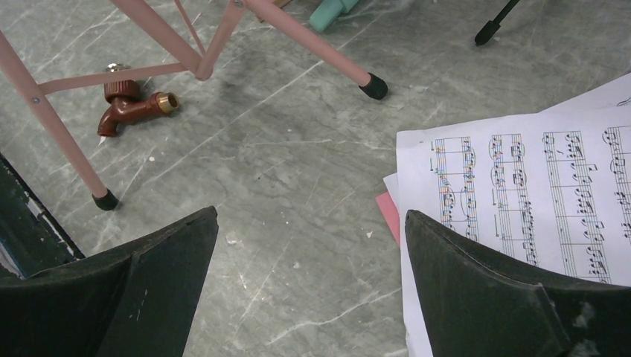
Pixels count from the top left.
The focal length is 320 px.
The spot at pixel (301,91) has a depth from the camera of 34.6 cm.
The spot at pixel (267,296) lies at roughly 29.9 cm from the camera.
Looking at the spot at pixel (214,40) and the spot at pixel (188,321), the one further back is the spot at pixel (214,40).
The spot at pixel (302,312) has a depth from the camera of 28.7 cm.
